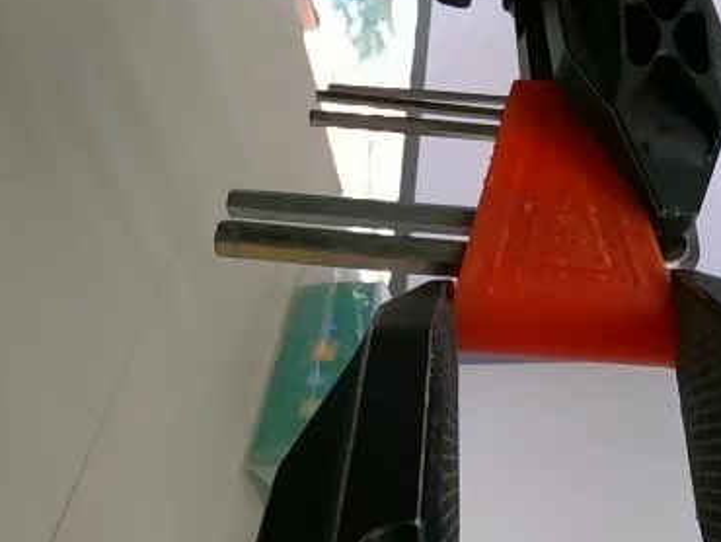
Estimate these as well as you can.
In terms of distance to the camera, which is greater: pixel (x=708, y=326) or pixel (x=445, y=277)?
pixel (x=445, y=277)
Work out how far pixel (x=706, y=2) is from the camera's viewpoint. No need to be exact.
0.10 m
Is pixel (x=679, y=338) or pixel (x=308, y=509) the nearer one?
pixel (x=308, y=509)
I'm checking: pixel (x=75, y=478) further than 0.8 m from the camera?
no
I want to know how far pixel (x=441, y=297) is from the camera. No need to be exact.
0.09 m
